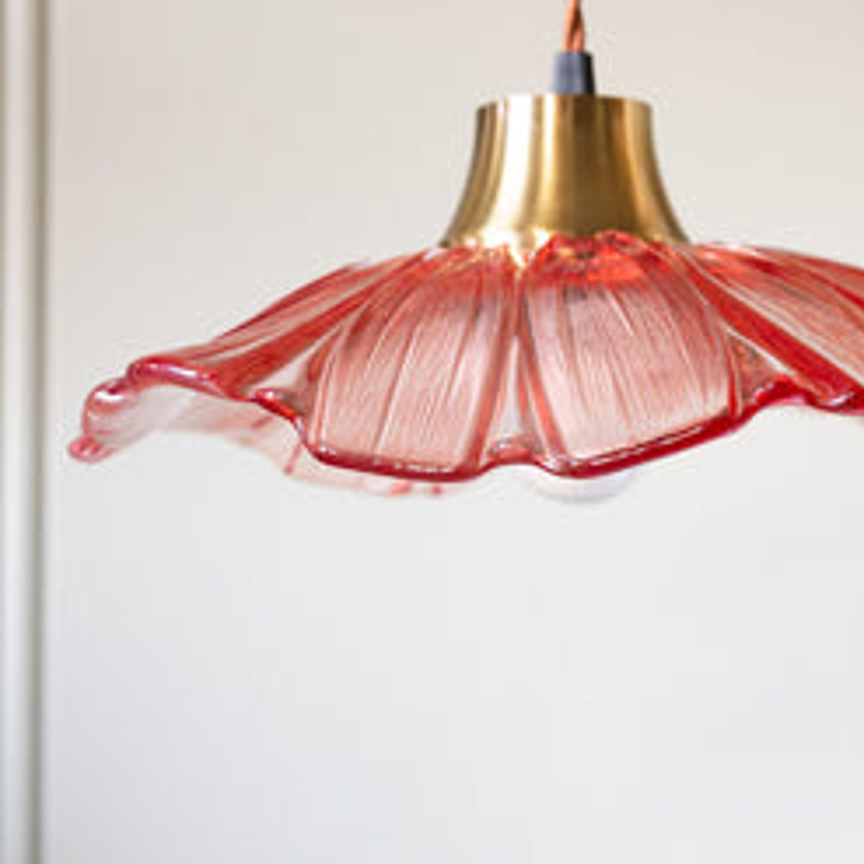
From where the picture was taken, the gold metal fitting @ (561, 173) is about 1059 millimetres away.
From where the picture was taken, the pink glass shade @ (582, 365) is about 959 millimetres away.
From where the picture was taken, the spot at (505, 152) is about 1070 millimetres away.
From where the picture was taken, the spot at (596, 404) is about 953 millimetres away.
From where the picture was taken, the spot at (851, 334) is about 962 millimetres away.
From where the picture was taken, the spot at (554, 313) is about 975 millimetres away.
